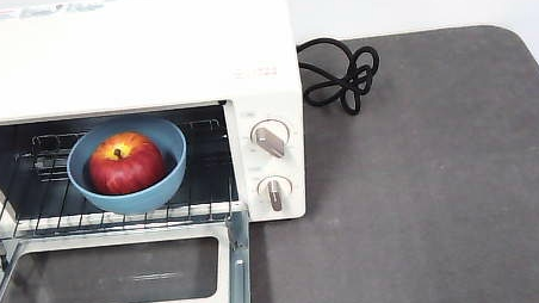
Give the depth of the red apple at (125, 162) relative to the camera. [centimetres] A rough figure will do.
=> roughly 52 centimetres
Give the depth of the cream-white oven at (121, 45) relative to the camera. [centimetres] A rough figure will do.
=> roughly 54 centimetres
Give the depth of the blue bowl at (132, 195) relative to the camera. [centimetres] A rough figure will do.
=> roughly 50 centimetres
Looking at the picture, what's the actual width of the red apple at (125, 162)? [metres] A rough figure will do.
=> roughly 0.08 metres
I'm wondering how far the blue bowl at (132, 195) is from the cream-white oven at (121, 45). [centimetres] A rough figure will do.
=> roughly 16 centimetres
